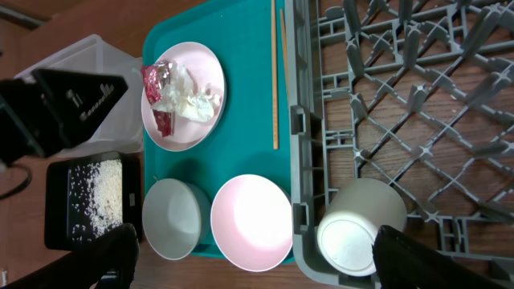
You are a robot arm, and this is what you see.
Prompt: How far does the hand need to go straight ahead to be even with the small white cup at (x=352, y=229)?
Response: 9.0 cm

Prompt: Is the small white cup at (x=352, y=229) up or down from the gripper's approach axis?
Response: down

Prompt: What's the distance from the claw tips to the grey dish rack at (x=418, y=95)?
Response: 20.4 cm

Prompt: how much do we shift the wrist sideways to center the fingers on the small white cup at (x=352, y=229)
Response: 7.8 cm right

